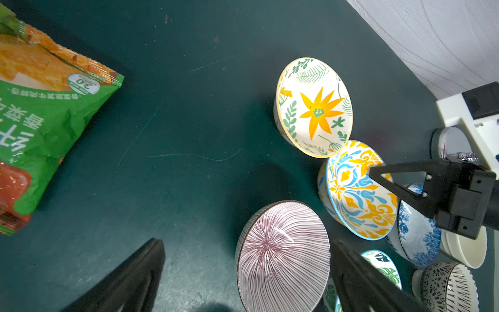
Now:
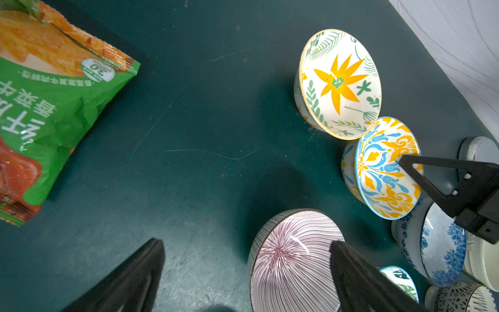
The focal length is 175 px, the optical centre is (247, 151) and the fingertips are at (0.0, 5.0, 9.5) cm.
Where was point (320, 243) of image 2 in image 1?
[305, 233]
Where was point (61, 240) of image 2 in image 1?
[51, 248]
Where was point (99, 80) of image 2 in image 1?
[85, 93]
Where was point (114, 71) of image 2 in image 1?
[99, 84]
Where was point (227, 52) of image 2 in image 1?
[207, 62]
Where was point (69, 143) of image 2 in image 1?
[58, 153]
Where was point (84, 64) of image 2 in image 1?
[70, 79]
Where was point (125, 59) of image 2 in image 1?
[110, 73]
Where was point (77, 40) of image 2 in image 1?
[63, 58]
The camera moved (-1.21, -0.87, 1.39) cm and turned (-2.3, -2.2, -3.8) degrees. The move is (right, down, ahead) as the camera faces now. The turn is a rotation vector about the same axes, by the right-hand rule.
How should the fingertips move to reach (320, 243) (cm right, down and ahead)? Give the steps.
Match in image 1: (305, 233)
Lens distortion: small
With the camera's turn undone = (305, 233) rotated by (2.3, 2.2, 3.8) degrees = (306, 229)
Shift in x = 306 - 320 = -14 px
Pixels from centre = 306 - 247 = 59 px
Depth = (focal length * move right - pixels from centre * move ahead) / shift = (175 * (-1.21) - 59 * 1.39) / (-14) = (-211.75 - 82.01) / (-14) = -293.76 / (-14) = 21.0 cm
Right of the camera ≈ 8.9 cm
Down from the camera ≈ 10.4 cm
From the fingertips = (right, down, depth) - fingertips = (8.9, 10.4, 21.0) - (0.0, 5.0, 9.5) = (8.9, 5.4, 11.5) cm
If I closed now, would that point be between the fingertips? no
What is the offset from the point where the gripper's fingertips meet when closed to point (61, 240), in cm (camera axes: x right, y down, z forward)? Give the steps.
Match in image 1: (51, 248)
Lens distortion: small
With the camera's turn undone = (51, 248) rotated by (2.3, 2.2, 3.8) degrees = (64, 223)
Shift in y = 223 - 240 = -17 px
Pixels from centre = 223 - 151 = 72 px
Depth = (focal length * move down - pixels from centre * move ahead) / shift = (175 * (-0.87) - 72 * 1.39) / (-17) = (-152.25 - 100.08) / (-17) = -252.33 / (-17) = 14.8 cm
Right of the camera ≈ -15.8 cm
Down from the camera ≈ 7.1 cm
From the fingertips = (right, down, depth) - fingertips = (-15.8, 7.1, 14.8) - (0.0, 5.0, 9.5) = (-15.8, 2.1, 5.3) cm
If I closed now, would that point be between the fingertips? no
